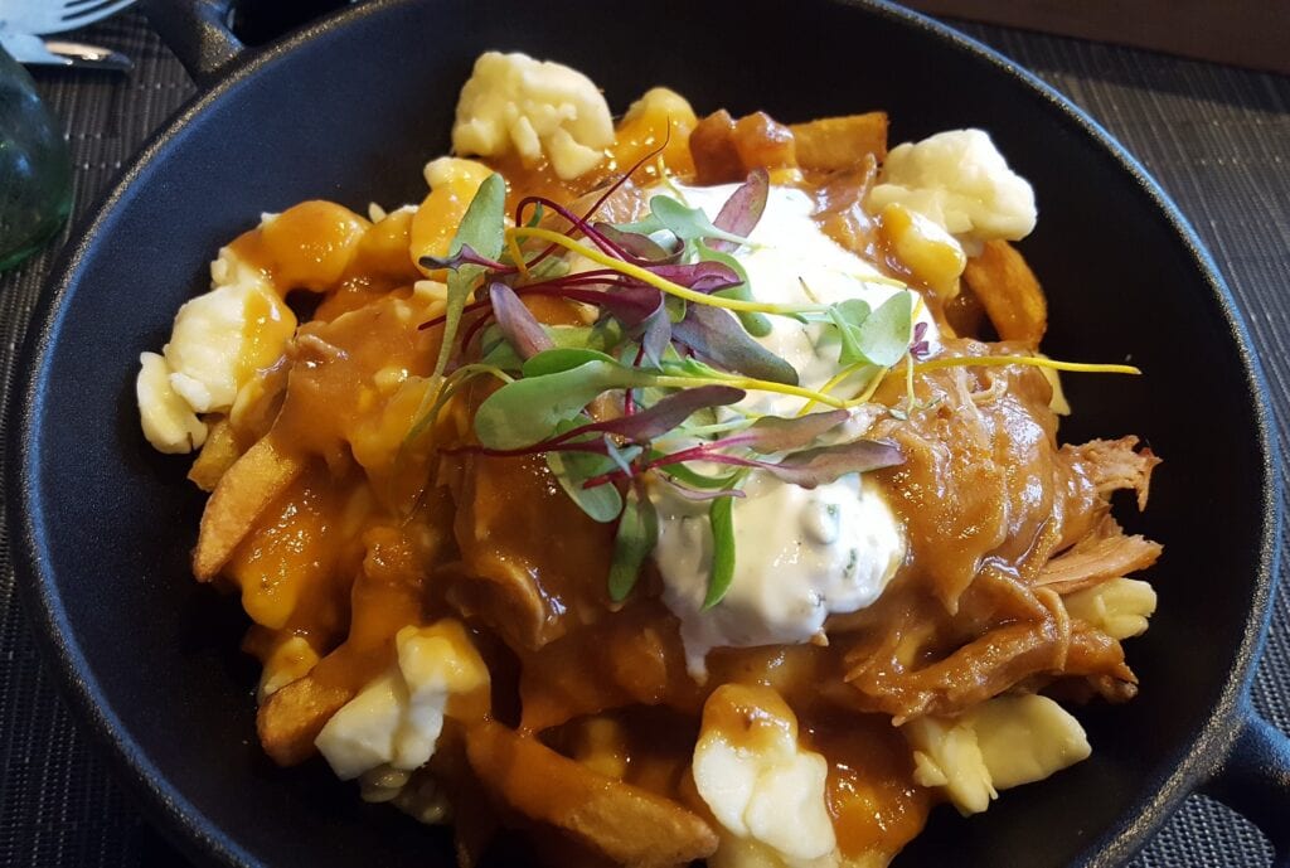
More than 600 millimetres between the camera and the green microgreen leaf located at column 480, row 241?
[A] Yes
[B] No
B
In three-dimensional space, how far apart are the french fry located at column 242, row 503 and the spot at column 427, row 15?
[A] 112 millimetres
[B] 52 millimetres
A
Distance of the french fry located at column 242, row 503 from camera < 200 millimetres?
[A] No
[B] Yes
A
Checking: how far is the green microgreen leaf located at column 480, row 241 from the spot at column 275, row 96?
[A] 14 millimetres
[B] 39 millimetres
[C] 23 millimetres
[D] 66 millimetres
D
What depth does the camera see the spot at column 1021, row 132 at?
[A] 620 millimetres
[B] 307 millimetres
B
